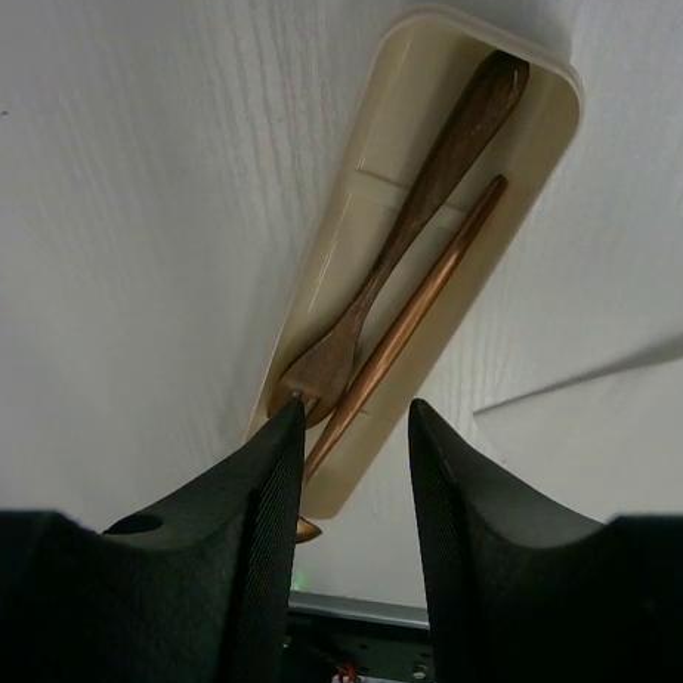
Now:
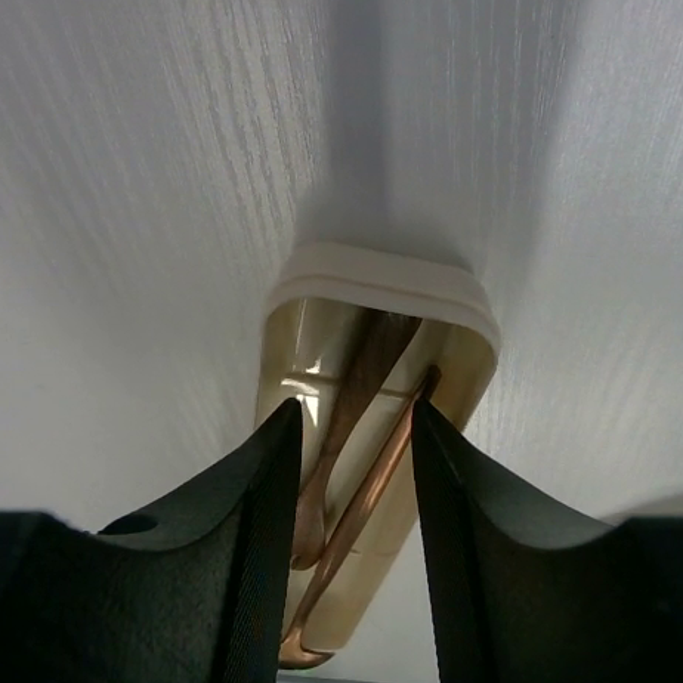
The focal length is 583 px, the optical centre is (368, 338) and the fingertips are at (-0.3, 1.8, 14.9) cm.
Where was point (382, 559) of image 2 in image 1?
[386, 423]
